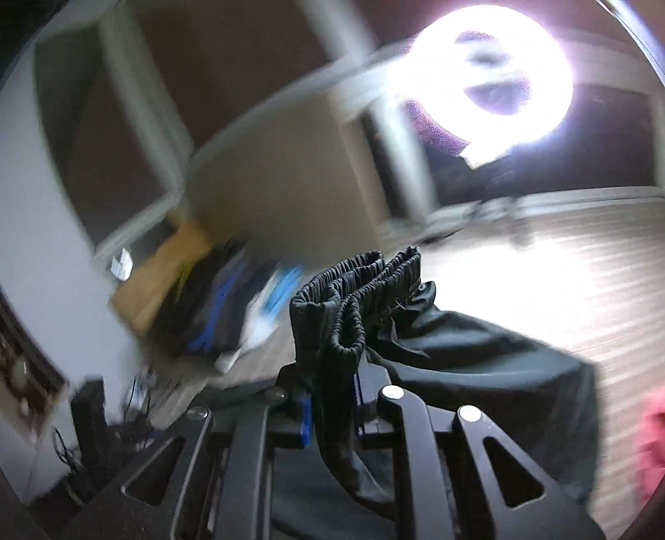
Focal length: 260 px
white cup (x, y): White cup not visible
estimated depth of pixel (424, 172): 57 cm
